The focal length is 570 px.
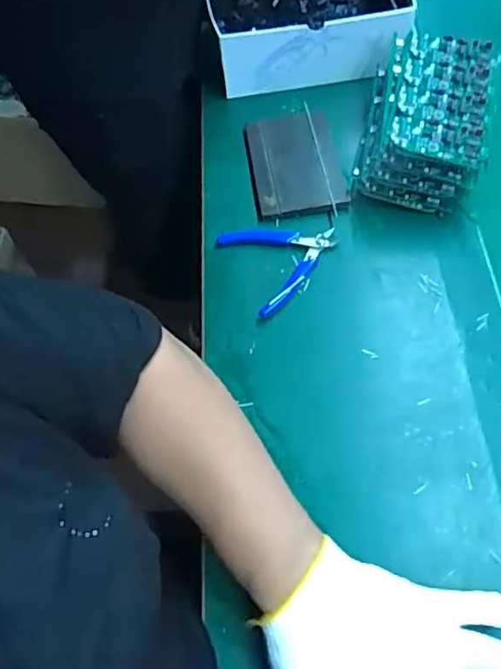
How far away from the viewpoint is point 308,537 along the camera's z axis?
1.371ft

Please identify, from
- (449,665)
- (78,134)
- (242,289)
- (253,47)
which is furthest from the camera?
(78,134)

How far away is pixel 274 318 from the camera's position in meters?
0.569

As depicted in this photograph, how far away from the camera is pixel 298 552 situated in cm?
40.8

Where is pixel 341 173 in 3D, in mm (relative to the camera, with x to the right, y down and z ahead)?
(103, -184, 639)

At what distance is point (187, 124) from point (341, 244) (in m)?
0.309

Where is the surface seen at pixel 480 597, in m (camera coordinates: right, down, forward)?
(0.168, 0.190, 0.422)

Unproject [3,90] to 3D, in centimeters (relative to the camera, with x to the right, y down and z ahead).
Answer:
(-62.1, -61.6, 141.6)

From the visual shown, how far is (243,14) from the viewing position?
2.559ft

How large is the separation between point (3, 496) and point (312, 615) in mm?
254

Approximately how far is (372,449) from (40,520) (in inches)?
12.35

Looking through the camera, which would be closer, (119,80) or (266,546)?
(266,546)

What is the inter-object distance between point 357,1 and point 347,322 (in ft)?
1.675

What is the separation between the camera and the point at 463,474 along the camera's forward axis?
488 mm

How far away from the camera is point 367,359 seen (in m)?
0.543

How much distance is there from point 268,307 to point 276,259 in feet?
0.225

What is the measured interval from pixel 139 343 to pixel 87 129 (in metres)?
0.442

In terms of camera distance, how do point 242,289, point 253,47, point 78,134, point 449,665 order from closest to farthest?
point 449,665
point 242,289
point 253,47
point 78,134

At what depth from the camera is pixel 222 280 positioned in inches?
23.43

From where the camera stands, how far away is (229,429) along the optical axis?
1.456ft

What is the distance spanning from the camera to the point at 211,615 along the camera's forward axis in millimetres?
448

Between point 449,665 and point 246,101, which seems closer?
point 449,665
